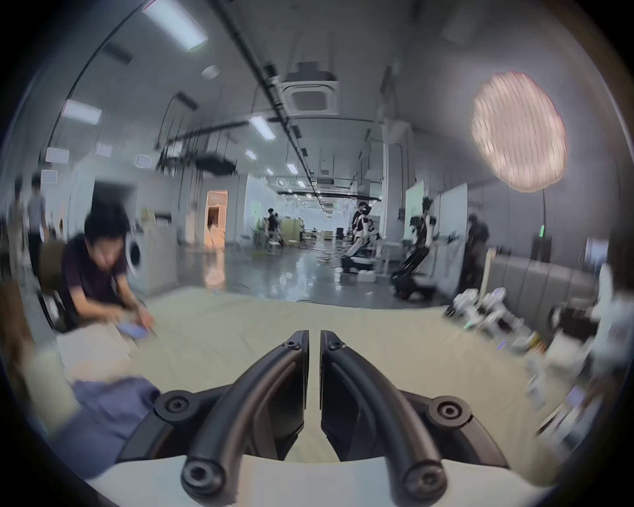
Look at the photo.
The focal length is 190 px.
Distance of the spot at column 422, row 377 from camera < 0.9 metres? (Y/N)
Y.
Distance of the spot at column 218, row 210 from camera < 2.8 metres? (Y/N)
N.
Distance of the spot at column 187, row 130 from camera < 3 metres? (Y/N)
N.
